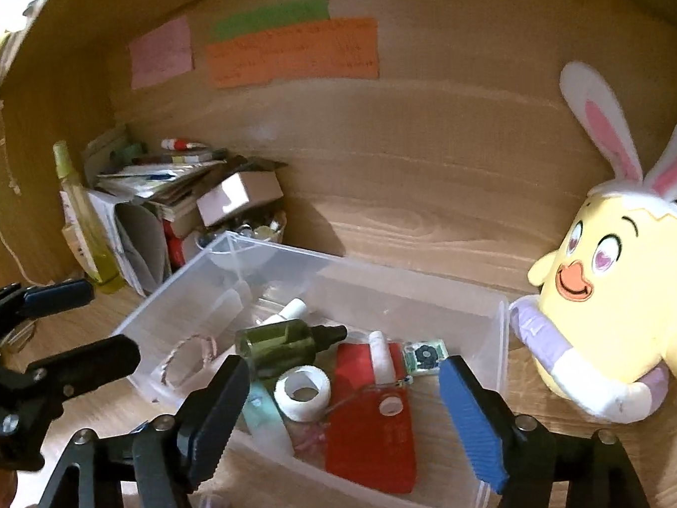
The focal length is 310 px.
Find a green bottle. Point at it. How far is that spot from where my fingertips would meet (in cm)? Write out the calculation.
Where the fingertips would meet: at (345, 366), depth ≈ 12.9 cm
Green bottle: at (274, 348), depth ≈ 21.6 cm
Forward = object depth - fingertip depth = 21.6 - 12.9 = 8.7 cm
Right of the fingertips ≈ -5.1 cm
Down from the fingertips ≈ 1.2 cm
Distance = sqrt(forward^2 + right^2 + down^2) = sqrt(8.7^2 + (-5.1)^2 + 1.2^2) = 10.2 cm
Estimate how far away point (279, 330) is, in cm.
22.5
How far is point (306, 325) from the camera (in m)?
0.234
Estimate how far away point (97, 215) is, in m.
0.286
